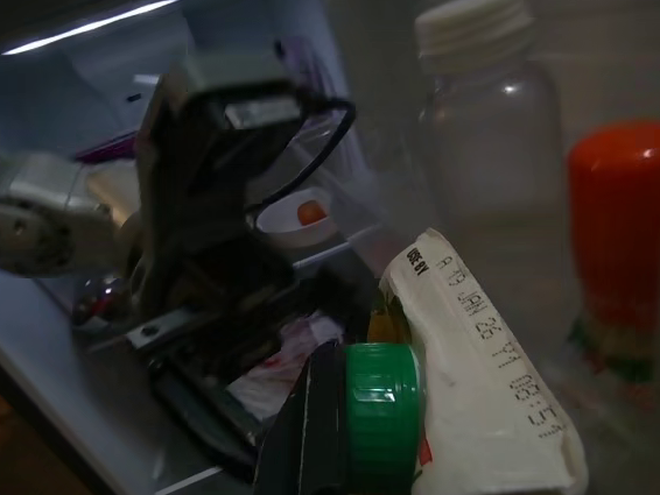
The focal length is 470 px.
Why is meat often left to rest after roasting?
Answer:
Resting lets the juices settle, so less is lost when the meat is cut.
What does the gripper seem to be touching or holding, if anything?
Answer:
Its dark jaw appears to be against the green cap of the carton.
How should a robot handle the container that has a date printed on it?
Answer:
Grip it gently and keep it upright so that it doesn't get crushed or spill.
Could you estimate how far the spot at (526, 424) is from the camera in cm? Round it.
Answer:
6 cm.
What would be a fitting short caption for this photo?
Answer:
Robot gripper inside a fridge
Which object lies further away from the lens, the spot at (187, 493) or the spot at (336, 35)?
Answer:
The spot at (187, 493).
